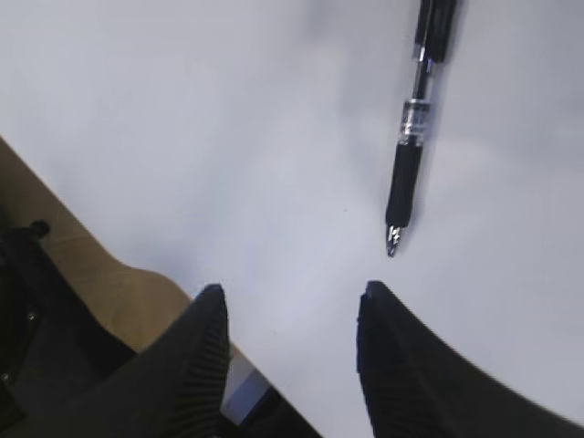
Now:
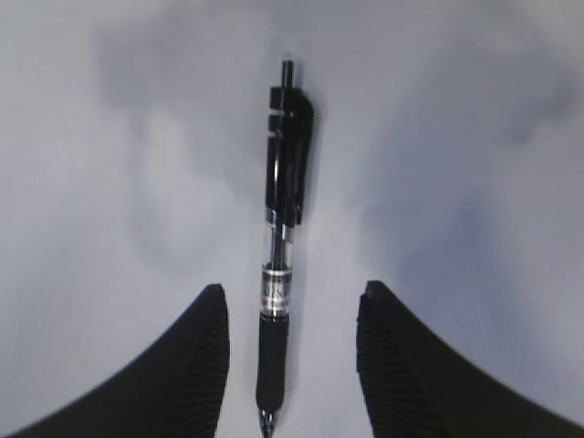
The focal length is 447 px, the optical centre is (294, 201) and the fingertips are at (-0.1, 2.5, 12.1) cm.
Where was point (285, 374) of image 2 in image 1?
[412, 200]
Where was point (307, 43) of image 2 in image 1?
out of view
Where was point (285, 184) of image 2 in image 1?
[434, 23]
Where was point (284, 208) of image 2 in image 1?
[431, 44]
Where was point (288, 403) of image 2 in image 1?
[413, 229]
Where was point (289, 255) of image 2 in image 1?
[430, 88]
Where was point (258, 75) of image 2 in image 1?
out of view
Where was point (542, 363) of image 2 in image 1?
out of view
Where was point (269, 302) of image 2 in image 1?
[406, 128]
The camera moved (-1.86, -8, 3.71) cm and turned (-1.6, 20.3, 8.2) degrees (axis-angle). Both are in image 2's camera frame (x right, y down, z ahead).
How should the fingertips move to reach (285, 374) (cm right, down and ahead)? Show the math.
Match in image 1: (412, 200)
Lens distortion: small
Without the rotation = (412, 200) rotated by (1.6, -20.3, -8.2) degrees = (249, 182)
Parallax in y = 182 − 374 = -192 px
Pixels from centre = 182 − 201 = -19 px
Depth = (focal length × move down − pixels from centre × move ahead) ÷ parallax = (447 × (-8) − (-19) × 3.71) ÷ (-192) = (-3576 − (-70.49)) ÷ (-192) = -3505.51 ÷ (-192) = 18.3 cm
Right of the camera = (x − centre x) × depth ÷ focal length = (285 − 294) × 18.3 ÷ 447 = -0.4 cm
Down from the camera = (y − centre y) × depth ÷ focal length = (374 − 201) × 18.3 ÷ 447 = 7.1 cm
From the fingertips = (right, down, depth) − fingertips = (-0.4, 7.1, 18.3) − (-0.1, 2.5, 12.1) = (-0.3, 4.6, 6.2) cm
If I closed now, would that point be between the fingertips? no
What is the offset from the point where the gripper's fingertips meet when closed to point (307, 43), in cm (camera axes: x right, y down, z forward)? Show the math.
Match in image 1: out of view, so can't triangulate
Estimated depth ≈ 16.2 cm
Right of the camera = (x − centre x) × depth ÷ focal length = (307 − 294) × 16.2 ÷ 447 = 0.5 cm
Down from the camera = (y − centre y) × depth ÷ focal length = (43 − 201) × 16.2 ÷ 447 = -5.7 cm
From the fingertips = (right, down, depth) − fingertips = (0.5, -5.7, 16.2) − (-0.1, 2.5, 12.1) = (0.6, -8.2, 4.1) cm
If I closed now, would that point be between the fingertips? no
